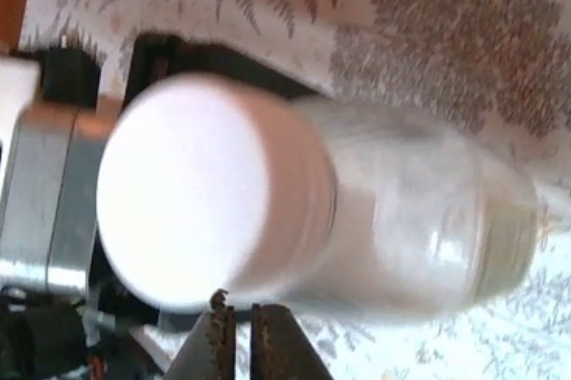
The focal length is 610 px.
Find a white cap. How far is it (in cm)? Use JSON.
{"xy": [216, 183], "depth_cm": 9.8}
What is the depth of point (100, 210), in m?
0.111
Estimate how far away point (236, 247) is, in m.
0.095
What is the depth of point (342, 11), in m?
0.370
